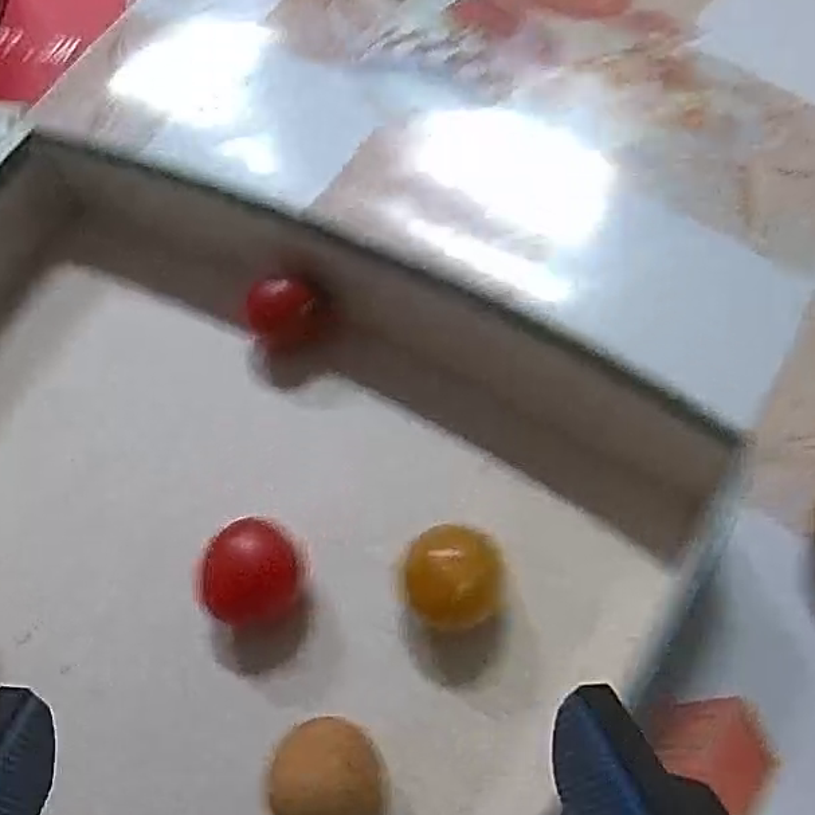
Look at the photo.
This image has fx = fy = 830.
Find the depth of the shallow white tray. Measure in cm.
Answer: About 22.3 cm
Please compute the straight-line distance between the tan round fruit at pixel column 324, row 774 and the shallow white tray at pixel column 55, row 410. Measure in cm.
Answer: About 12.7 cm
Would a 5 cm slot accommodate the red tomato at pixel column 250, row 567 widthwise?
Answer: Yes
From where this photo was taken, how far away is the tan round fruit at pixel column 324, row 774 in cm?
Answer: About 15.2 cm
